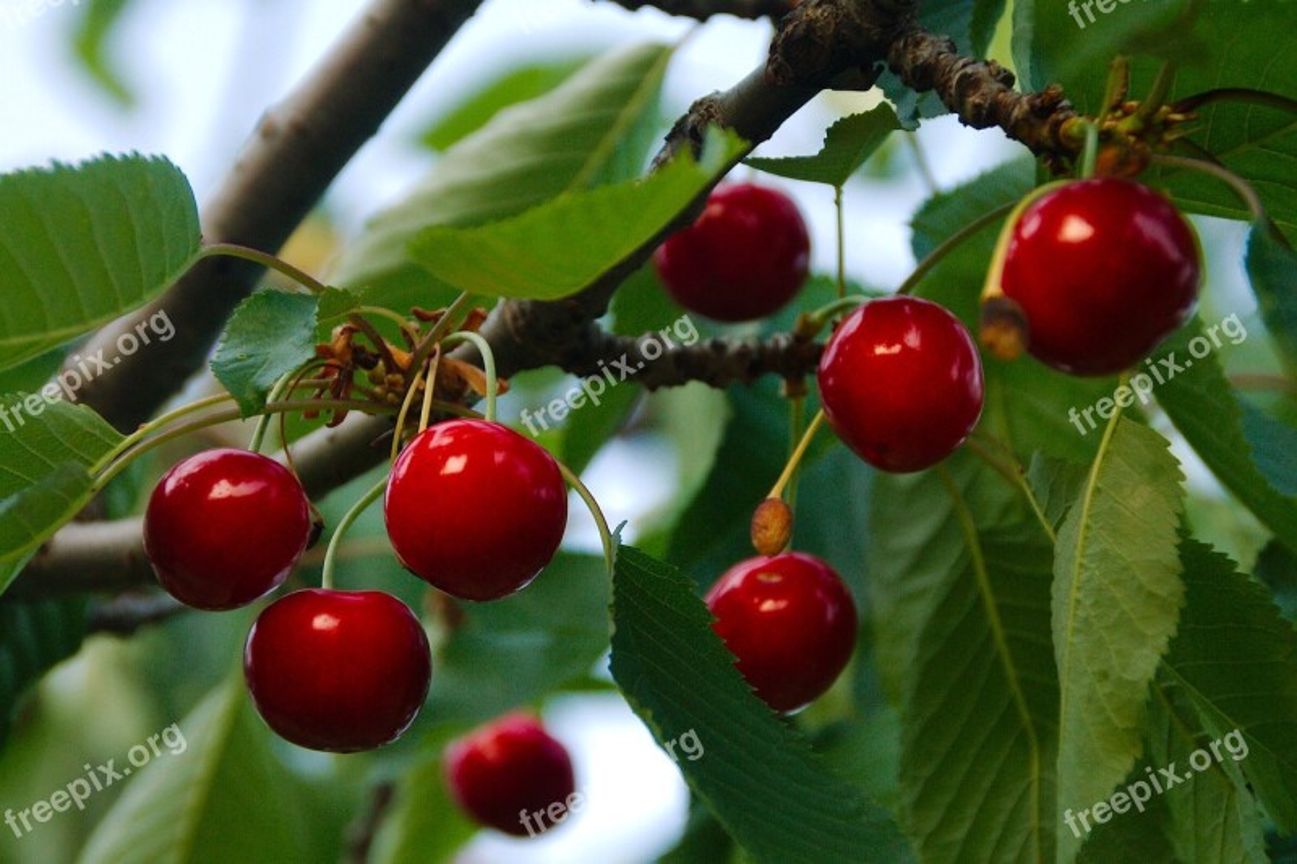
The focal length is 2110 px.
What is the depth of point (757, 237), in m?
0.347
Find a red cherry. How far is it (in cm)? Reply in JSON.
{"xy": [1101, 274], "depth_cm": 22.2}
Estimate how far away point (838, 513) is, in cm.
39.4
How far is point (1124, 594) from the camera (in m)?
0.248
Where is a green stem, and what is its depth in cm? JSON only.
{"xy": [205, 423], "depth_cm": 27.0}
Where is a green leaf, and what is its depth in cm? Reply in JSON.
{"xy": [984, 705], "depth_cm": 30.5}
